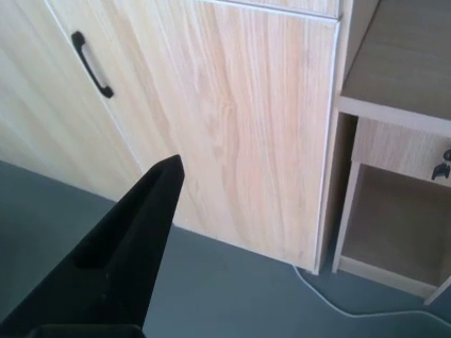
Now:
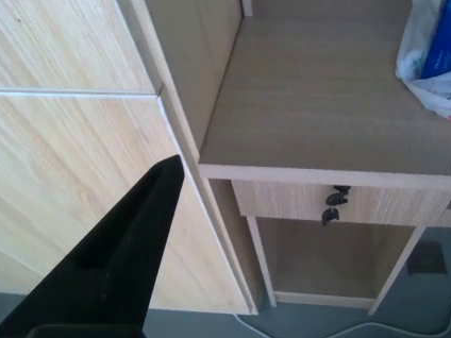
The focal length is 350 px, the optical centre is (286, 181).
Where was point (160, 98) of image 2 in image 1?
[339, 23]
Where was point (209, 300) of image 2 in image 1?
[282, 245]
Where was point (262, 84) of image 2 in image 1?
[401, 43]
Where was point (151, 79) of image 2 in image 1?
[339, 4]
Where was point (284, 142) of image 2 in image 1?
[418, 93]
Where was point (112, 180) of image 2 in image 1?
[258, 98]
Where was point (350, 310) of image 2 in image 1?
[406, 295]
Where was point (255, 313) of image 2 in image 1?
[316, 272]
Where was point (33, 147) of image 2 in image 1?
[210, 54]
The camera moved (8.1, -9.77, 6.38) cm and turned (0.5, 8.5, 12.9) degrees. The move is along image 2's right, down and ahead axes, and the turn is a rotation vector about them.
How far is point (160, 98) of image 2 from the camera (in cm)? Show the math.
Match in image 1: (339, 23)
Lens distortion: small
Corrected for the turn = (339, 23) rotated by (-0.5, -8.5, -12.9) degrees = (251, 25)
Parallax in x = 251 - 160 = 91 px
Pixels from centre = 251 - 286 = -35 px
Depth = (focal length * move right - pixels from centre * move ahead) / parallax = (350 * 8.1 - (-35) * 6.38) / 91 = (2835 - (-223.3)) / 91 = 3058.3 / 91 = 33.6 cm
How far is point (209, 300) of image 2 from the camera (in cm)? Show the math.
Match in image 1: (282, 245)
Lens distortion: small
Corrected for the turn = (282, 245) rotated by (-0.5, -8.5, -12.9) degrees = (245, 254)
Parallax in y = 254 - 300 = -46 px
Pixels from centre = 254 - 181 = 73 px
Depth = (focal length * move down - pixels from centre * move ahead) / parallax = (350 * (-9.77) - 73 * 6.38) / (-46) = (-3419.5 - 465.74) / (-46) = -3885.24 / (-46) = 84.5 cm
